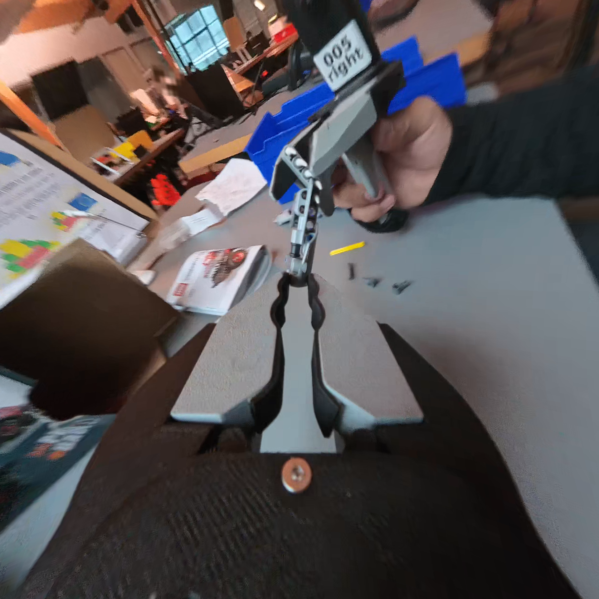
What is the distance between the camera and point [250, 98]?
162 cm.

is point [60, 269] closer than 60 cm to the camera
Yes.

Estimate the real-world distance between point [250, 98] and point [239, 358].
204 cm.

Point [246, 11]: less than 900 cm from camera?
Yes.

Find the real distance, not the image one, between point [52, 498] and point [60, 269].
21 cm.

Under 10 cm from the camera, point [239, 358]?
Yes.

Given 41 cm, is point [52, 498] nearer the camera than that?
Yes.

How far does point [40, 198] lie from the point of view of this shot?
35 cm.

